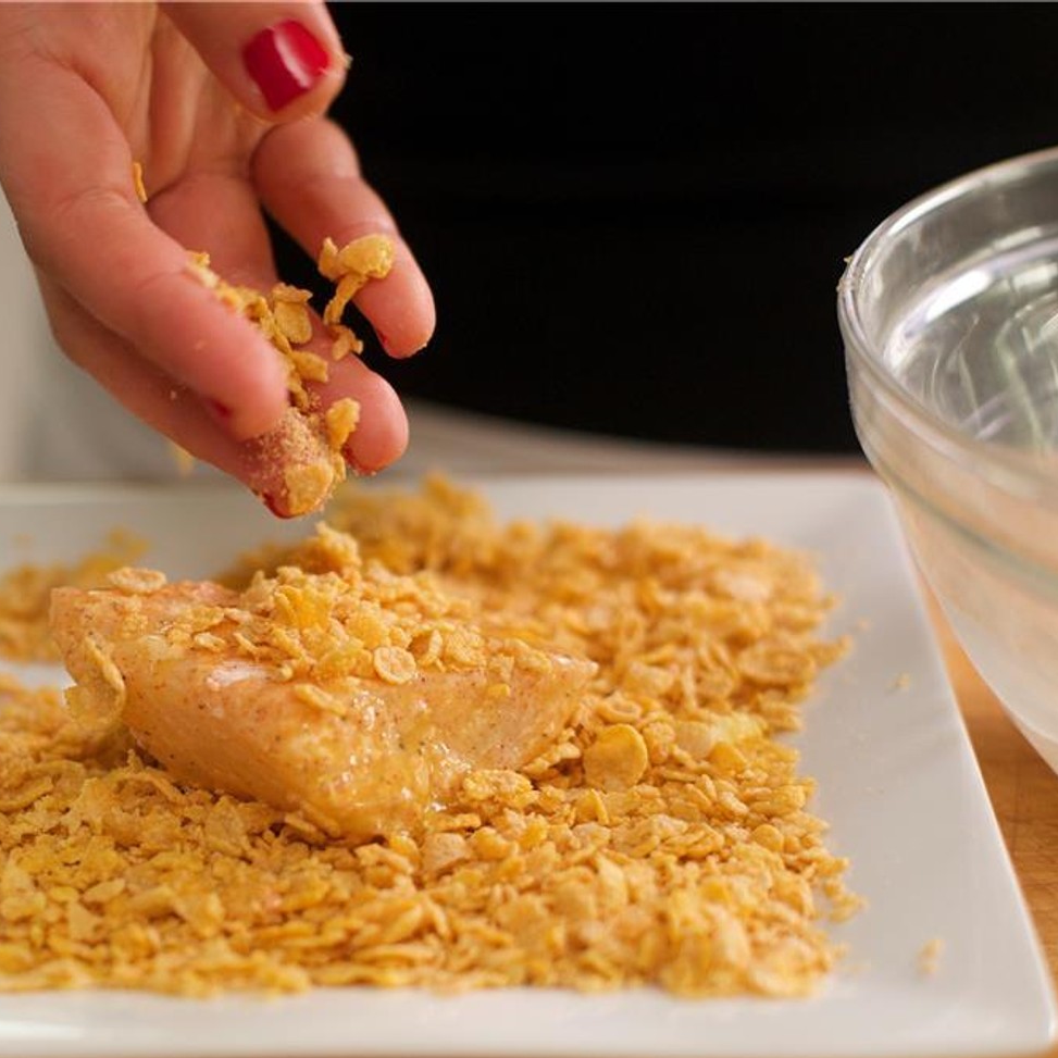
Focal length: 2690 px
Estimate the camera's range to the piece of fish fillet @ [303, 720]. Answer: 49cm
